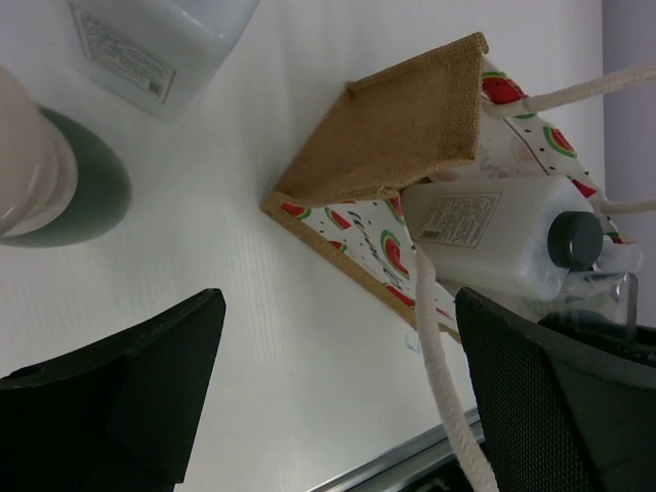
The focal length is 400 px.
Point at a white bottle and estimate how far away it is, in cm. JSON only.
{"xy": [510, 236], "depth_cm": 25.1}
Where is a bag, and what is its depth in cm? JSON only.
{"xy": [408, 123], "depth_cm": 26.9}
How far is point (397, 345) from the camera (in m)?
0.403
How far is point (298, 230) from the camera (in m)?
0.331
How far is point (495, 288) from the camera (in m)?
0.272
